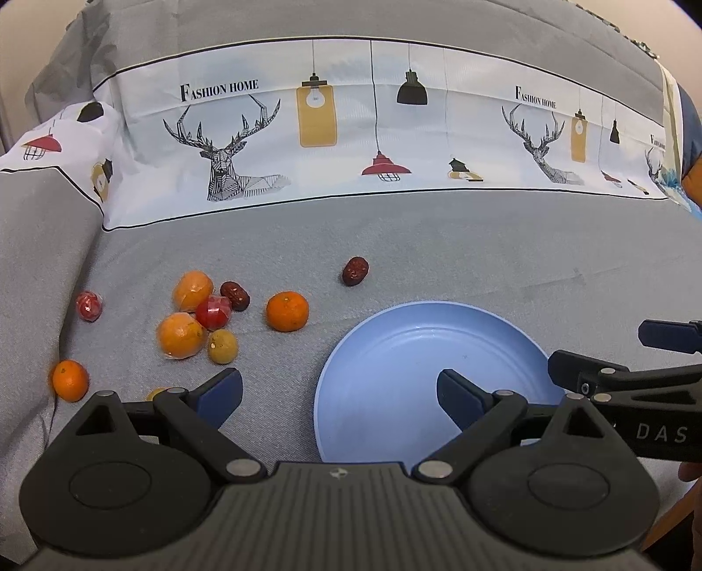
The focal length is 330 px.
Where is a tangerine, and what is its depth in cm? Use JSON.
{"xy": [288, 308], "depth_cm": 27.9}
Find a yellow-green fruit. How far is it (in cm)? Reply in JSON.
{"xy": [223, 345], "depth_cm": 25.3}
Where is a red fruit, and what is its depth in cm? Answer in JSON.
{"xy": [213, 312], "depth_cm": 27.4}
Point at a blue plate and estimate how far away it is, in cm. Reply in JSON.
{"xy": [376, 405], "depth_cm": 23.7}
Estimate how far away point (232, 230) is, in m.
0.390
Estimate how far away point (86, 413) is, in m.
0.069
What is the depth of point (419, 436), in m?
0.221
